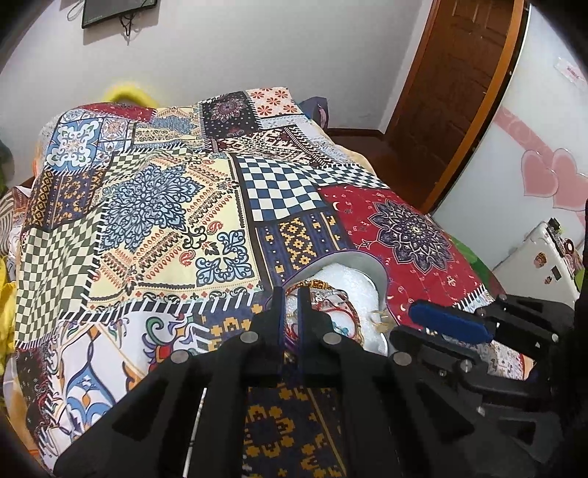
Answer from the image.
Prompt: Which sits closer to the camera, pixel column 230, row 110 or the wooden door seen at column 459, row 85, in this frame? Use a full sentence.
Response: Measured from the camera, the closer of pixel column 230, row 110 and the wooden door seen at column 459, row 85 is pixel column 230, row 110.

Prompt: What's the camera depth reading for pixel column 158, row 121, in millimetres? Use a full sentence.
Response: Pixel column 158, row 121 has a depth from the camera of 439 millimetres.

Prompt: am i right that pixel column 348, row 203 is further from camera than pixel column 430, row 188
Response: no

